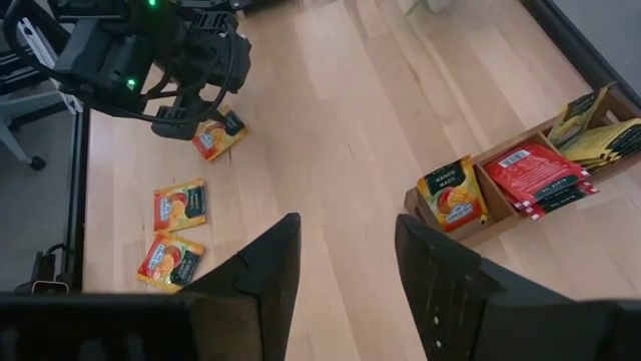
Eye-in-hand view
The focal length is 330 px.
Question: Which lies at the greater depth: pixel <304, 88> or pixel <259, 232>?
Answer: pixel <304, 88>

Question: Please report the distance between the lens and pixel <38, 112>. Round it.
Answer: 177 cm

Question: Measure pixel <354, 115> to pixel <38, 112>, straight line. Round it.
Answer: 209 cm

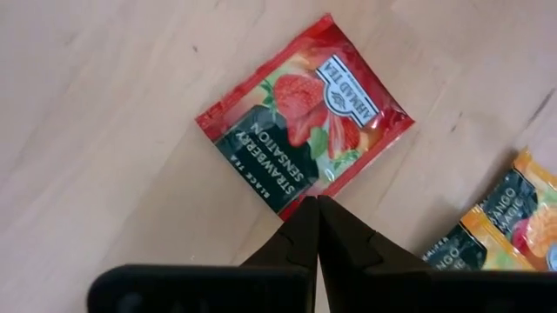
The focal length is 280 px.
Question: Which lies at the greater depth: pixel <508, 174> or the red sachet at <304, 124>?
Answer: pixel <508, 174>

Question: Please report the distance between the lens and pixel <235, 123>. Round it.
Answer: 11 cm

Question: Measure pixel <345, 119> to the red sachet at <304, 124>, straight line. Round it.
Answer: 2 cm

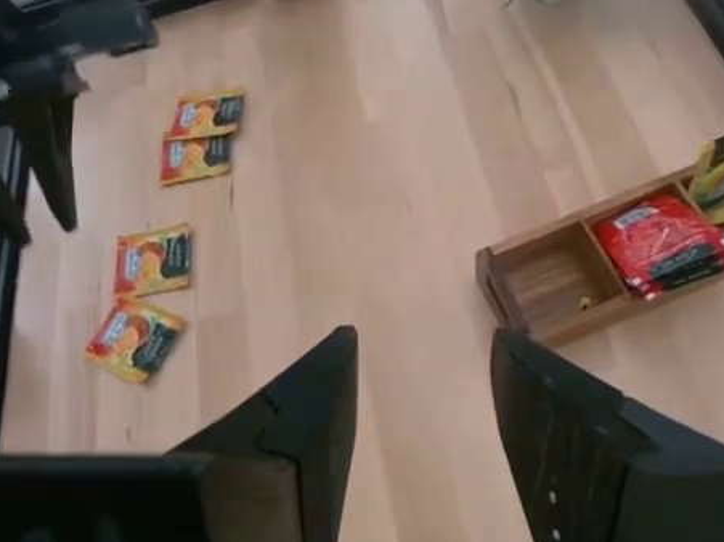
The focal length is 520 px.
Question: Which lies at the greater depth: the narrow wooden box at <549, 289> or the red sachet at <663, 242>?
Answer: the narrow wooden box

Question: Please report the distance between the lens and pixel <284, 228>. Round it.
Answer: 49 cm

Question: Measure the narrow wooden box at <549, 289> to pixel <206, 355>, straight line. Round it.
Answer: 29 cm

